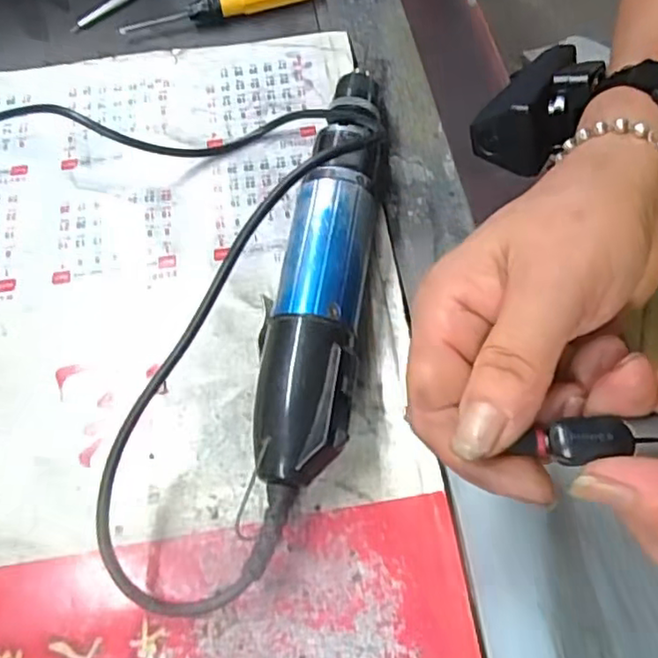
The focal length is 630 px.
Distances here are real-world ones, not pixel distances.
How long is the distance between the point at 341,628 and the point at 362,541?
0.03 m

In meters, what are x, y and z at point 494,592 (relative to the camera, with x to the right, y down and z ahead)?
(0.065, 0.102, 0.259)

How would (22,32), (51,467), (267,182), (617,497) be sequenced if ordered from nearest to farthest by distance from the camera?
(617,497)
(51,467)
(267,182)
(22,32)

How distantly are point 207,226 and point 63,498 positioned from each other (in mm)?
144

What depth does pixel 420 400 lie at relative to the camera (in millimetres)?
200

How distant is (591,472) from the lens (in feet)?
0.59

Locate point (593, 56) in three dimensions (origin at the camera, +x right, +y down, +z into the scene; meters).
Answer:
(0.552, -0.569, 1.227)

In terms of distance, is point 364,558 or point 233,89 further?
point 233,89

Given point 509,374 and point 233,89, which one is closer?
point 509,374

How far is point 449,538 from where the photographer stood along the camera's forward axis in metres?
0.27

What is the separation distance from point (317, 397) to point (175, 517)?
8.2cm

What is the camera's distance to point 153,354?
0.31m

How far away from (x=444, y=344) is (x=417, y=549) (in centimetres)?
11.0

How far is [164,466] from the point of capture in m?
0.29

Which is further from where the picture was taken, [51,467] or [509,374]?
[51,467]

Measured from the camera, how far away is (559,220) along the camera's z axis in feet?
0.62

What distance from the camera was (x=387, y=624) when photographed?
10.30 inches

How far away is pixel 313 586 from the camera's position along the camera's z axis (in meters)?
0.27

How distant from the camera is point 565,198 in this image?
0.630ft

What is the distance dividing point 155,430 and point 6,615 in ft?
0.28

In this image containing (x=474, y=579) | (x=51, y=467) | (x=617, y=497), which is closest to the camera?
(x=617, y=497)

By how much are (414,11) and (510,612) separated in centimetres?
33.9

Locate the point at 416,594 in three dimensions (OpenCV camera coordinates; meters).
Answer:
(0.035, 0.104, 0.265)
